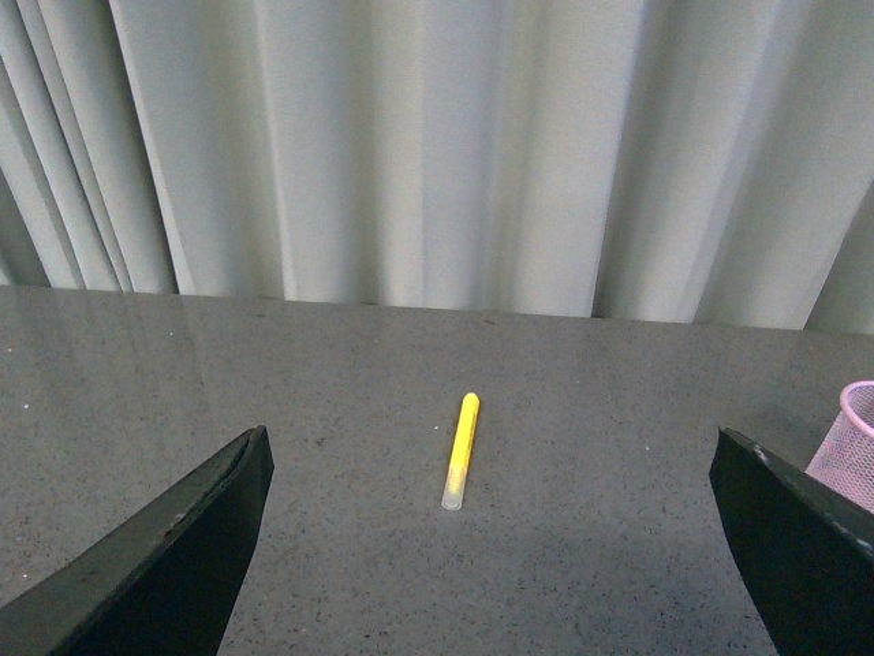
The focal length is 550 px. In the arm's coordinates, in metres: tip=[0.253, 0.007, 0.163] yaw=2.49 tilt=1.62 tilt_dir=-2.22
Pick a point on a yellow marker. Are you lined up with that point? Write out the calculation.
Yellow marker: pixel (454, 492)
Going straight down, the gripper lands: below the image
Error right in the image: about 0.011 m
Error up in the image: about 0.242 m
Image right, in the arm's axes = (cos(yaw), sin(yaw)) = (cos(2.49), sin(2.49)) = (-0.795, 0.606)
Image up, in the arm's axes = (-sin(yaw), cos(yaw)) = (-0.606, -0.795)
Move = error right * image right + error up * image up = 0.011 * (-0.795, 0.606) + 0.242 * (-0.606, -0.795) = (-0.155, -0.186) m
Target = tip + move = (0.253, 0.007) + (-0.155, -0.186) = (0.098, -0.179) m
Distance to move = sqrt((-0.155)^2 + (-0.186)^2) = 0.242 m
Lined up (within 0.02 m)? 0.242 >= 0.02, so no
